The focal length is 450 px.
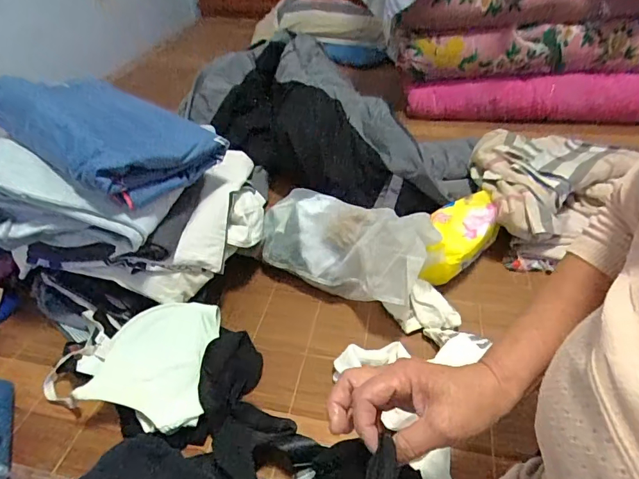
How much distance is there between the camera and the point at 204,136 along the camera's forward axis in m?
0.59

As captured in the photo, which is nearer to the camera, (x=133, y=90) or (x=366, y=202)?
(x=366, y=202)

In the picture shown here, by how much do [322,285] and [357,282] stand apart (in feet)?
0.21

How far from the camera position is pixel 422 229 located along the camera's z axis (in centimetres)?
60.0

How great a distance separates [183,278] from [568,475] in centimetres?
49.4

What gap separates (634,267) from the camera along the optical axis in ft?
0.81

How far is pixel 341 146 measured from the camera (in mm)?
850

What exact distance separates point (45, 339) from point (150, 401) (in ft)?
0.78

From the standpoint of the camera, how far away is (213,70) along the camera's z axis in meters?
0.95

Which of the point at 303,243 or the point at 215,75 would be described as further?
the point at 215,75

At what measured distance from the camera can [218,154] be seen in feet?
1.97

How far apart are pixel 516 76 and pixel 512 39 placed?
0.313 feet

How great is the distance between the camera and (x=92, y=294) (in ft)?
2.07

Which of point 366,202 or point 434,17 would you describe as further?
point 434,17

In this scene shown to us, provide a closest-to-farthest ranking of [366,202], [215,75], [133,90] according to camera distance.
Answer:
[366,202] < [215,75] < [133,90]

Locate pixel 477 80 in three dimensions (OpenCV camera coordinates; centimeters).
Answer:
(40.0, -40.5, 114.2)

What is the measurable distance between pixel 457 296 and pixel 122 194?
50.0 cm

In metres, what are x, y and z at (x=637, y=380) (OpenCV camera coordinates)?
(0.144, 0.064, 0.205)

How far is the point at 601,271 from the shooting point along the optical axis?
1.172 ft

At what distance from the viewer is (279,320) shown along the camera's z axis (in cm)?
66.8

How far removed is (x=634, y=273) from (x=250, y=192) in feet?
1.75

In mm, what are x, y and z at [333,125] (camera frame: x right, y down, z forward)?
(29, -234, 918)

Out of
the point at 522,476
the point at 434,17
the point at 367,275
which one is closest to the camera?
the point at 522,476
